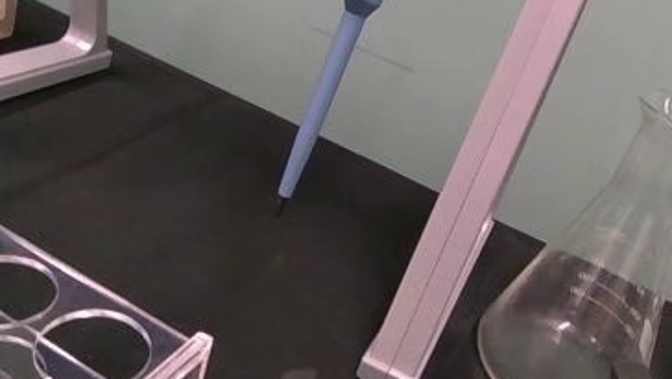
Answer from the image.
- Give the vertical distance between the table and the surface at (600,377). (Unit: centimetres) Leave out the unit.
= 4
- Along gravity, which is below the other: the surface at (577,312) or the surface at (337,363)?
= surface at (337,363)
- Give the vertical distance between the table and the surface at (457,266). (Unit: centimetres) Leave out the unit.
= 7
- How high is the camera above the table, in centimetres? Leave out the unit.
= 24
